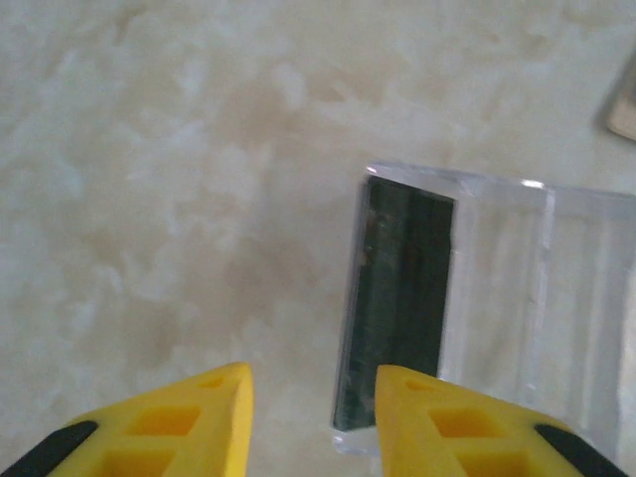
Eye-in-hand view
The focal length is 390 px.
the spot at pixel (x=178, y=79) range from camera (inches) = 9
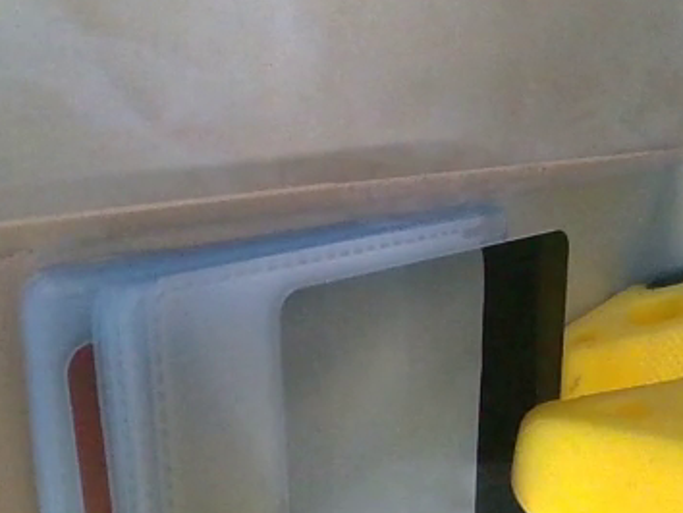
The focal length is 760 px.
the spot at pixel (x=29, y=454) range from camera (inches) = 3
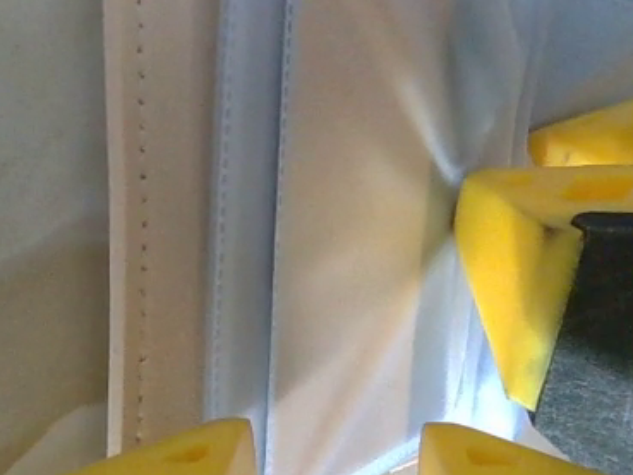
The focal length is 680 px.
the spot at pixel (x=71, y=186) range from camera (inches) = 3
